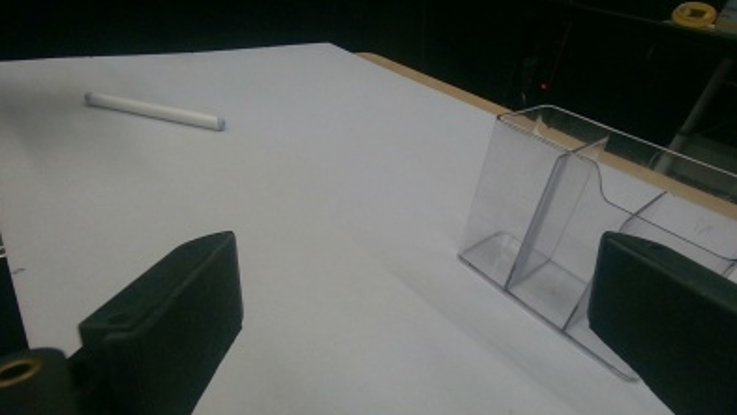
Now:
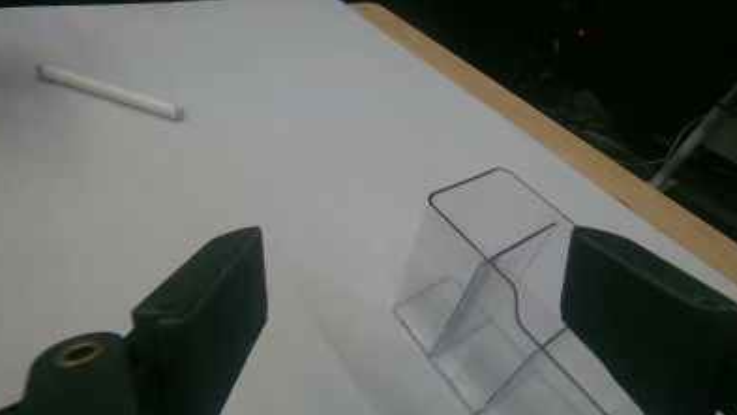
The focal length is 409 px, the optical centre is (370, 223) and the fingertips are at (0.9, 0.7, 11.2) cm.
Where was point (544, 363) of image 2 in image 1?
[641, 226]
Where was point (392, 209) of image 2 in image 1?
[435, 188]
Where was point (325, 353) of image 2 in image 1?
[404, 293]
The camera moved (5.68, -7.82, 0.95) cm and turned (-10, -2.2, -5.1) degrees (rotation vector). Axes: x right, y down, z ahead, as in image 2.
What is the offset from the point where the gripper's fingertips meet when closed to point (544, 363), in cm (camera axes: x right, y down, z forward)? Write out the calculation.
In image 1: (641, 226)
Lens distortion: small
With the camera's turn undone = (641, 226) rotated by (10, 2.2, 5.1) degrees = (669, 179)
Parallax in y = 179 − 363 = -184 px
Pixels from centre = 179 − 223 = -44 px
Depth = (focal length × move down − pixels from centre × move ahead) ÷ parallax = (409 × (-7.82) − (-44) × 0.95) ÷ (-184) = (-3198.38 − (-41.8)) ÷ (-184) = -3156.58 ÷ (-184) = 17.2 cm
Right of the camera = (x − centre x) × depth ÷ focal length = (544 − 370) × 17.2 ÷ 409 = 7.3 cm
Down from the camera = (y − centre y) × depth ÷ focal length = (363 − 223) × 17.2 ÷ 409 = 5.9 cm
Offset = (right, down, depth) − fingertips = (7.3, 5.9, 17.2) − (0.9, 0.7, 11.2) = (6.4, 5.2, 6.0) cm
If I closed now, would that point be between the fingertips? no
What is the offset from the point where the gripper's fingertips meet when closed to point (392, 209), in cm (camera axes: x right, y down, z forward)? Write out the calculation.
In image 1: (435, 188)
Lens distortion: small
With the camera's turn undone = (435, 188) rotated by (10, 2.2, 5.1) degrees = (460, 121)
Parallax in y = 121 − 209 = -88 px
Pixels from centre = 121 − 223 = -102 px
Depth = (focal length × move down − pixels from centre × move ahead) ÷ parallax = (409 × (-7.82) − (-102) × 0.95) ÷ (-88) = (-3198.38 − (-96.9)) ÷ (-88) = -3101.48 ÷ (-88) = 35.2 cm
Right of the camera = (x − centre x) × depth ÷ focal length = (392 − 370) × 35.2 ÷ 409 = 1.9 cm
Down from the camera = (y − centre y) × depth ÷ focal length = (209 − 223) × 35.2 ÷ 409 = -1.2 cm
Offset = (right, down, depth) − fingertips = (1.9, -1.2, 35.2) − (0.9, 0.7, 11.2) = (1.0, -1.9, 24.0) cm
If I closed now, would that point be between the fingertips? no
